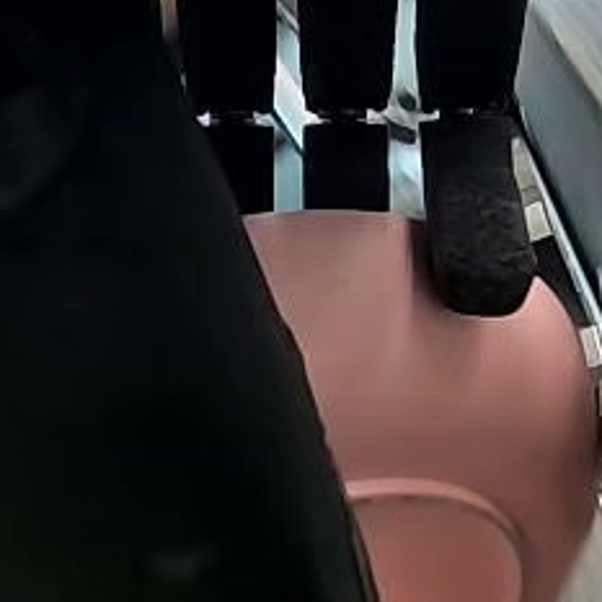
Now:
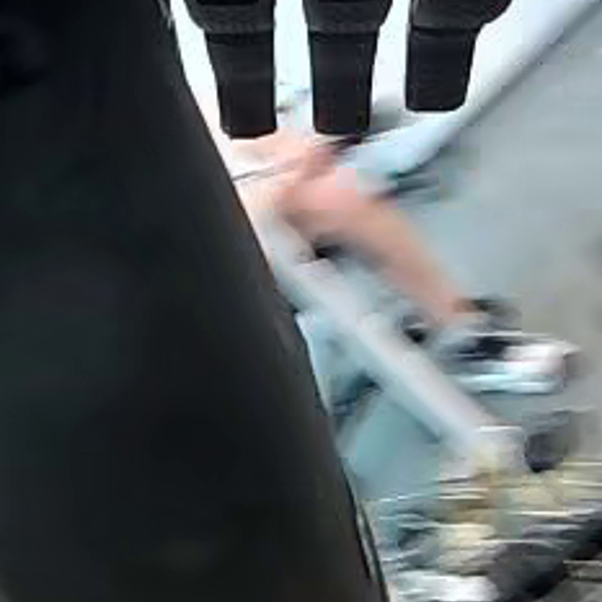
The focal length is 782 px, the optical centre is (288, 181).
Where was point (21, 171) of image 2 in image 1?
on the gripper
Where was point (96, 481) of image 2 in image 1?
on the gripper
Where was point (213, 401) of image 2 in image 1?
on the gripper
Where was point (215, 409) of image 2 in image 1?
on the gripper
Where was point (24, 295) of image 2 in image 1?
on the gripper
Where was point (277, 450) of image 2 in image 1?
on the gripper
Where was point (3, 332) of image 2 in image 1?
on the gripper
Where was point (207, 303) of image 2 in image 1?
on the gripper
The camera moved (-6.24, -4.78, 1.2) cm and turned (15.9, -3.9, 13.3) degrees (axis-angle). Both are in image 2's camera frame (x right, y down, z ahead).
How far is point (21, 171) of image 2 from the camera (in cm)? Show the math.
In image 1: it moves with the camera, so can't triangulate
Depth ≈ 5.7 cm
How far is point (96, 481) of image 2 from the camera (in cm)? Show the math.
In image 1: it moves with the camera, so can't triangulate
Depth ≈ 6.5 cm
